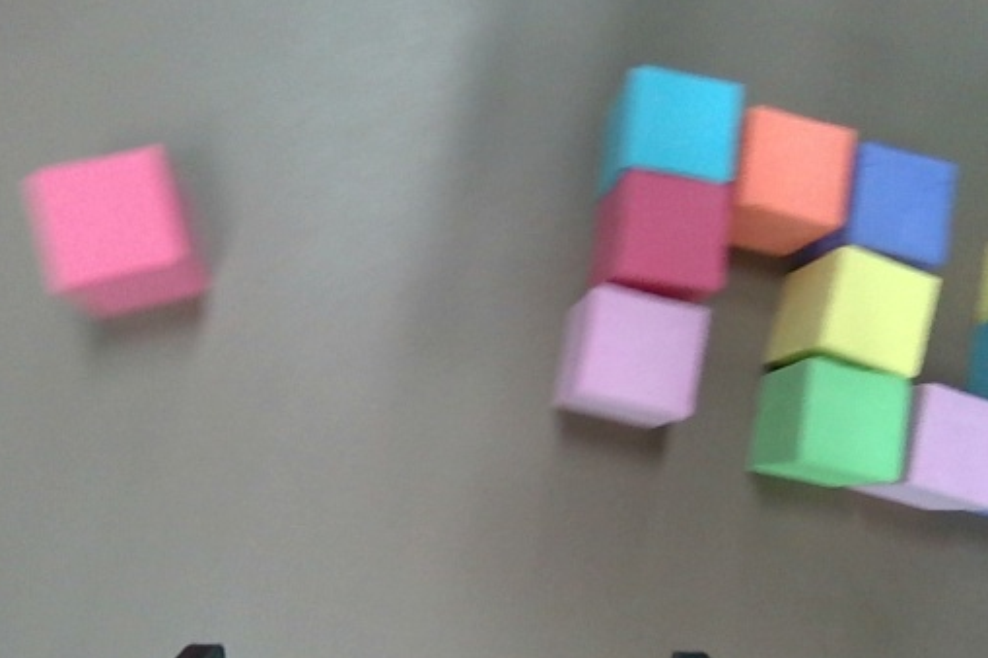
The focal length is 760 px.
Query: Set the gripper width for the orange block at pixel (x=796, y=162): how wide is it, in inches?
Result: 2.6in
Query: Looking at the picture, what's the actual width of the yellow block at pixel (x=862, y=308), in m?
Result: 0.084m
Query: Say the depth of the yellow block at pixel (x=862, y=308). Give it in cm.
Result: 41.8cm
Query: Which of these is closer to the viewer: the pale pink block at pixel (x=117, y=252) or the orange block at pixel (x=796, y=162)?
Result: the pale pink block
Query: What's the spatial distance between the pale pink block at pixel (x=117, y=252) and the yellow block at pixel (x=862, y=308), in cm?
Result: 39.4cm
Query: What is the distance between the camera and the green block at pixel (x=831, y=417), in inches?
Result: 16.2in
